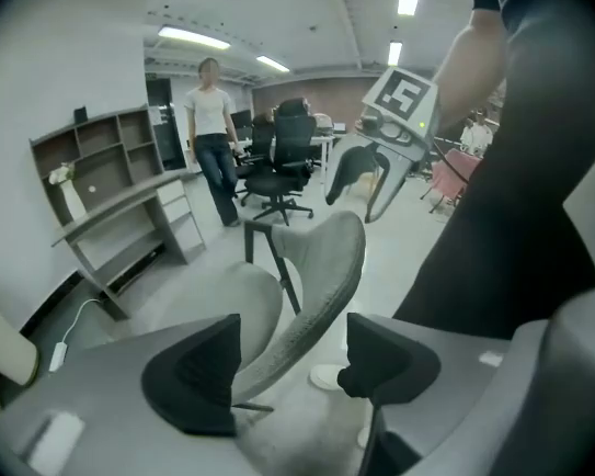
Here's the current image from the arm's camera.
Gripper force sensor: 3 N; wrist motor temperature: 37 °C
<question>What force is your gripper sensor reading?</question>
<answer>The gripper force sensor reads 3 N.</answer>
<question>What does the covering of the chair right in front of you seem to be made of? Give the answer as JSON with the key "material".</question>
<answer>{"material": "fabric"}</answer>
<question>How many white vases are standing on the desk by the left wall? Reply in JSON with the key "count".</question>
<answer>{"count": 1}</answer>
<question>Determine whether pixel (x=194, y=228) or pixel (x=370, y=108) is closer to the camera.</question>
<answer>Pixel (x=370, y=108).</answer>
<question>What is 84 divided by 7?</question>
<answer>It's 12.</answer>
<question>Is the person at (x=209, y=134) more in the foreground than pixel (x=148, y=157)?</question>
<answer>No.</answer>
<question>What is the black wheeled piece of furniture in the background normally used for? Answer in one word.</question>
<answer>Sitting</answer>
